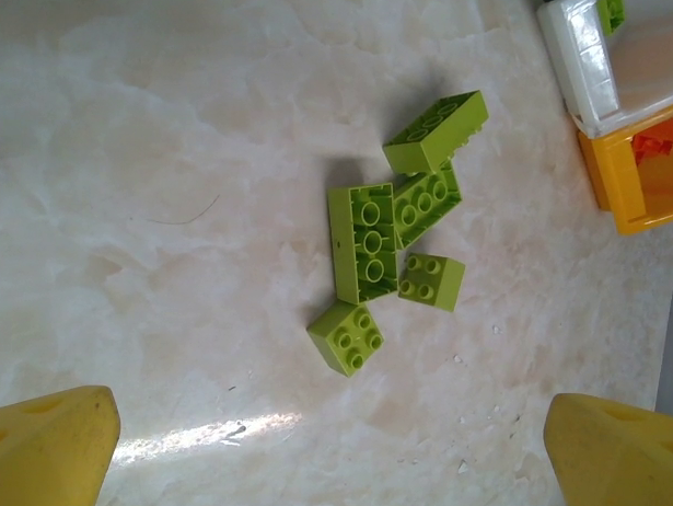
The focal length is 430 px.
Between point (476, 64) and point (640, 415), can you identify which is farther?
point (476, 64)

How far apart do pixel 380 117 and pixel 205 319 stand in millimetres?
155

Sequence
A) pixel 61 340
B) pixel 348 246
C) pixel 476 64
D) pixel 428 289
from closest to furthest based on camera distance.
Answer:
pixel 61 340 → pixel 348 246 → pixel 428 289 → pixel 476 64

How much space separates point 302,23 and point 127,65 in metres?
0.093

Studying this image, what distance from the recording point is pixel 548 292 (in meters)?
0.408

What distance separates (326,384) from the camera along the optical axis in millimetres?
259

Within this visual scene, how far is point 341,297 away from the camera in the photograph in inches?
9.71

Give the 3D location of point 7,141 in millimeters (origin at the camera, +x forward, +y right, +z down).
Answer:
(155, -122, -41)

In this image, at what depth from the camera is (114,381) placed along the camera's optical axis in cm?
18.7

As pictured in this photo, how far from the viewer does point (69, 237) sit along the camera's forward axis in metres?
0.171

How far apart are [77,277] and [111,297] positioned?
0.052 feet

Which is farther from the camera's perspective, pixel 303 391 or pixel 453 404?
pixel 453 404

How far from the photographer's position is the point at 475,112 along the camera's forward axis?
265 millimetres

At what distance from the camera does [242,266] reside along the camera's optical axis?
0.218 m

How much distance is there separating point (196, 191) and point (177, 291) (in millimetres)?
48

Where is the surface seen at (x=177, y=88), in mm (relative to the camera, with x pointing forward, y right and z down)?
(190, -71, -73)

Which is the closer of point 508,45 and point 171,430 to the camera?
point 171,430

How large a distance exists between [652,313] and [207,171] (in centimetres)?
63.3

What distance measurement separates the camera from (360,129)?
25.3 cm

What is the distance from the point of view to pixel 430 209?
0.279 meters

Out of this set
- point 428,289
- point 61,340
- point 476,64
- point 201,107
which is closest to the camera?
point 61,340

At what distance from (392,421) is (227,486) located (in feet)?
0.395

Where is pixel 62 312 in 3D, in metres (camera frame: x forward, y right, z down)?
(0.172, -0.111, 0.024)
